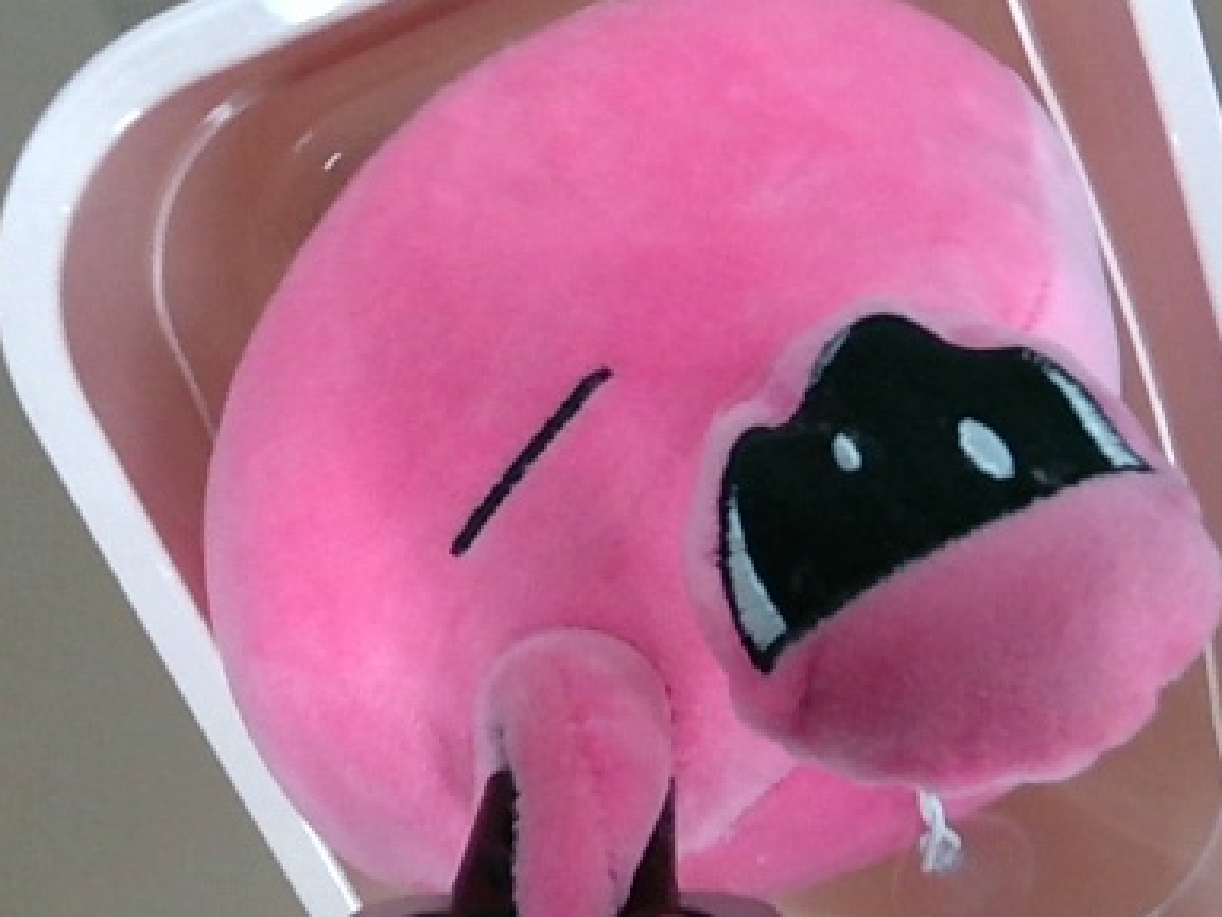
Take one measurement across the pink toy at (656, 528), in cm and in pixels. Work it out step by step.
Real size ≈ 14.8 cm
Endpoints: (276, 764), (1095, 256)
Apparent size = √((1095 − 276)² + (764 − 256)²) = 964 px
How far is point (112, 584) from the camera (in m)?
0.392
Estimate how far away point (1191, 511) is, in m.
0.136
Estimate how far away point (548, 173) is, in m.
0.187
